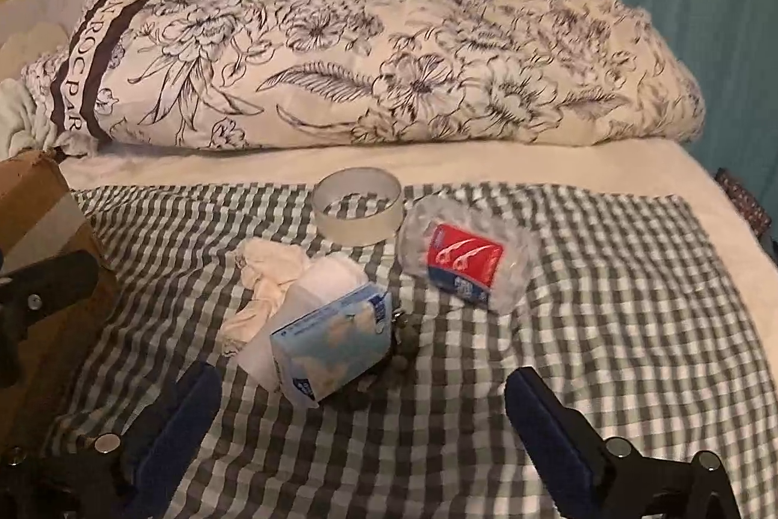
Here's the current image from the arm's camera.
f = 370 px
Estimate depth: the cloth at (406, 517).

approx. 16.2cm

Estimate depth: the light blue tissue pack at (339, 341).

approx. 19.8cm

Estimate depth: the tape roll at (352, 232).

approx. 31.0cm

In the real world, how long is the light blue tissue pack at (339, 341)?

approx. 7.4cm

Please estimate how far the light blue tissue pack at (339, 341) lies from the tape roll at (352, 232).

approx. 13.1cm

